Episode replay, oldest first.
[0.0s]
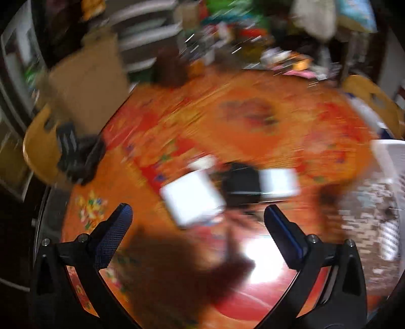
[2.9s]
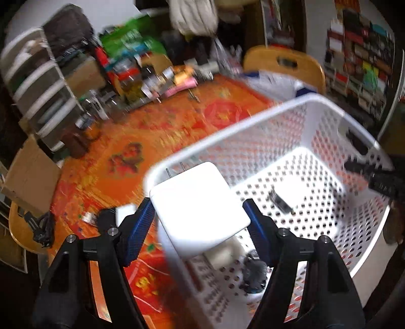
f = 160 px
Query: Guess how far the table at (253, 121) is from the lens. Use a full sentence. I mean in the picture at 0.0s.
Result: The image puts the table at (253, 121) at a depth of 29.5 cm.
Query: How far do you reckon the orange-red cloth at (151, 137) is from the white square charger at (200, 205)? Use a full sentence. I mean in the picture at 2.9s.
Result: Between the orange-red cloth at (151, 137) and the white square charger at (200, 205), the distance is 36.0 cm.
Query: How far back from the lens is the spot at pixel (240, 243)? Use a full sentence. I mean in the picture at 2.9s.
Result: The estimated depth of the spot at pixel (240, 243) from the camera is 20.1 cm.
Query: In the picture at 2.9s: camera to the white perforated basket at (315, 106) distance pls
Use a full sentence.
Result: The z-distance from the camera to the white perforated basket at (315, 106) is 20.3 cm.
